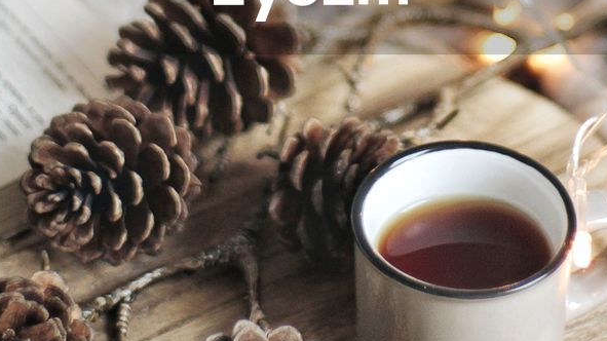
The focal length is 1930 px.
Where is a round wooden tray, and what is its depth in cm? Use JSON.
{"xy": [328, 317], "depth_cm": 64.5}
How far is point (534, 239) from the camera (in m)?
0.605
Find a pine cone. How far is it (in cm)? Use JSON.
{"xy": [204, 60], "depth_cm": 67.8}
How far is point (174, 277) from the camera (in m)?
0.660
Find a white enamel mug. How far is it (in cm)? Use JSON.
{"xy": [483, 320], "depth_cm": 58.1}
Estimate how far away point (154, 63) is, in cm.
68.1
